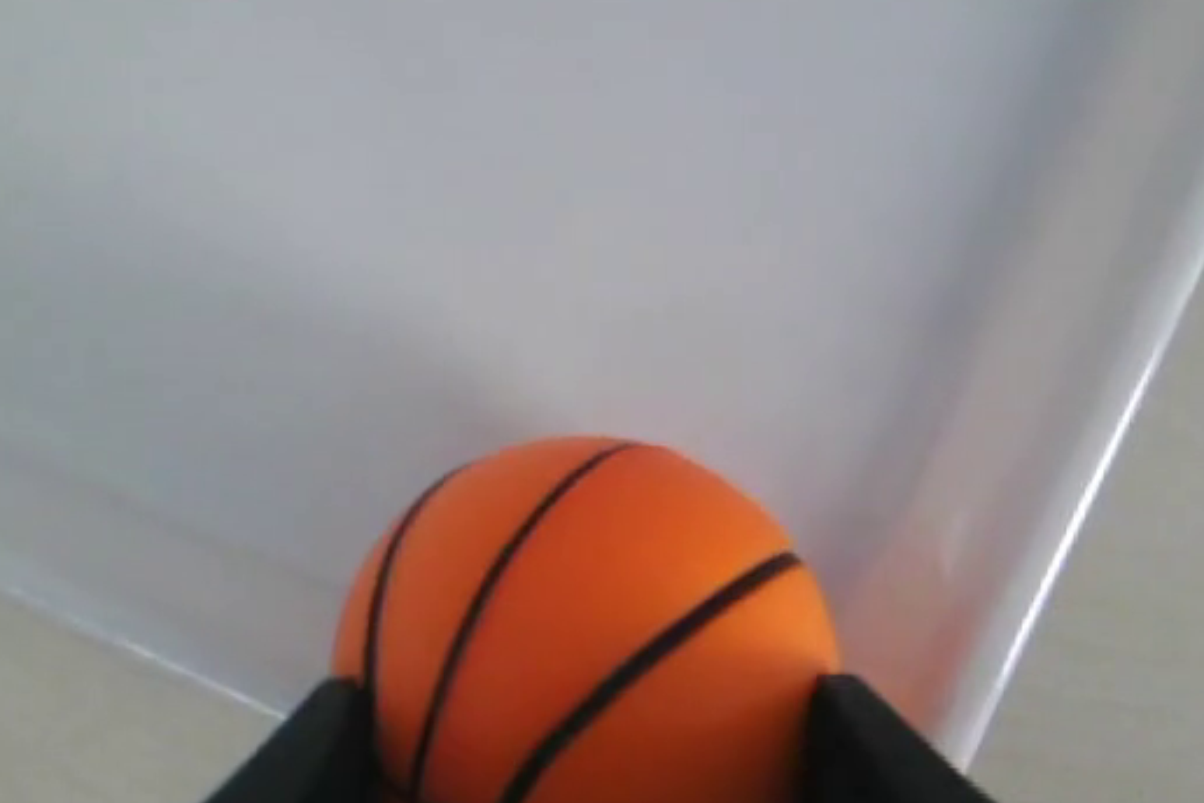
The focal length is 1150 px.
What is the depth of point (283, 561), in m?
0.169
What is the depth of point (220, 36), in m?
0.167
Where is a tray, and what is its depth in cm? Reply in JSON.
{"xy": [236, 239], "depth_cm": 16.8}
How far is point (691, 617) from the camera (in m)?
0.111
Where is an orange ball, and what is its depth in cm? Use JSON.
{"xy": [589, 640], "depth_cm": 10.9}
